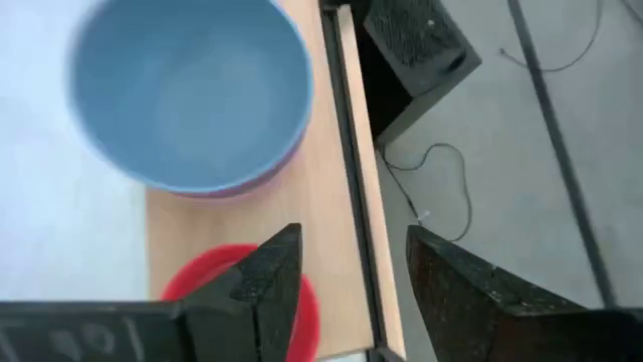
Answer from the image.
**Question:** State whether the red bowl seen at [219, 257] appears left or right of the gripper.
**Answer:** left

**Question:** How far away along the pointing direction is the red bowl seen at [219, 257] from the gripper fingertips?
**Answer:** 0.124 metres

